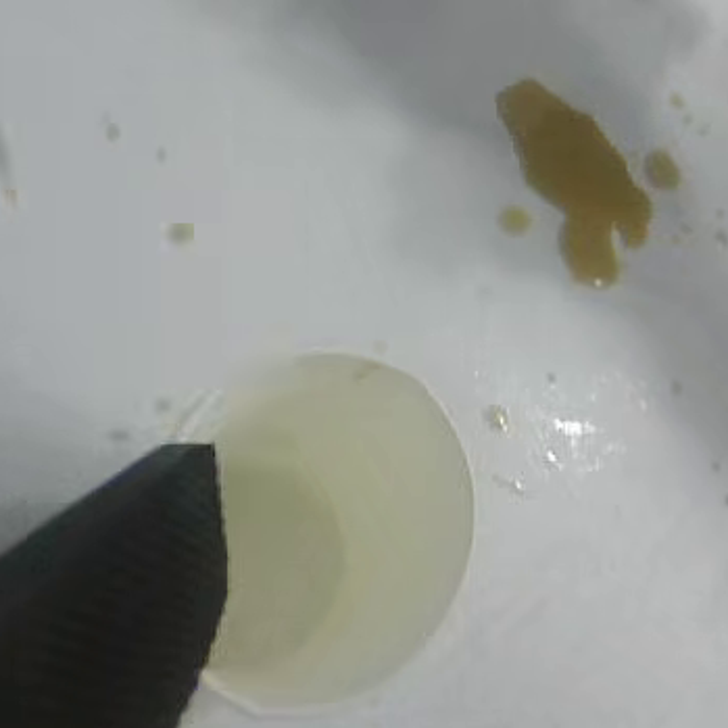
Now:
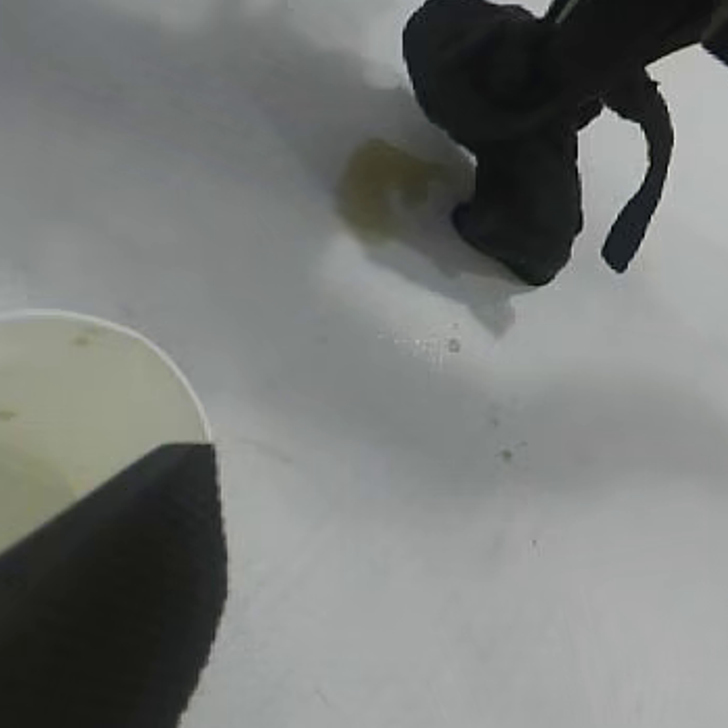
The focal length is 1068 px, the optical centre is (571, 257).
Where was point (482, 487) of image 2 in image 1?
[708, 530]
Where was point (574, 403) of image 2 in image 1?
out of view
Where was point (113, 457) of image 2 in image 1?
[381, 487]
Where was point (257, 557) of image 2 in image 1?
[498, 589]
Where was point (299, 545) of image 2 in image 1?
[535, 579]
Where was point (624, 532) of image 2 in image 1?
out of view
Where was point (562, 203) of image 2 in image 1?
moved
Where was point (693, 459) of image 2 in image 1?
out of view
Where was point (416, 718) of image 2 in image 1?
out of view
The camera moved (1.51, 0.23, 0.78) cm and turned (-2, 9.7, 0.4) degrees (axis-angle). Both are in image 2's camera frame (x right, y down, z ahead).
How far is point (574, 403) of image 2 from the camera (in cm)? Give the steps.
Same point in image 1: out of view, so can't triangulate
Estimated depth: about 40.6 cm
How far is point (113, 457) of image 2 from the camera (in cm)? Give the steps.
Same point in image 1: (381, 487)
Lens distortion: small
Without the rotation = (381, 487) rotated by (2, -9.7, -0.4) degrees = (190, 460)
Shift in x = 190 - 113 = 77 px
Pixels from centre = 190 - 571 = -381 px
Depth = (focal length * move right - pixels from centre * move ahead) / shift = (1068 * 1.51 - (-381) * 0.78) / 77 = (1612.68 - (-297.18)) / 77 = 1909.86 / 77 = 24.8 cm
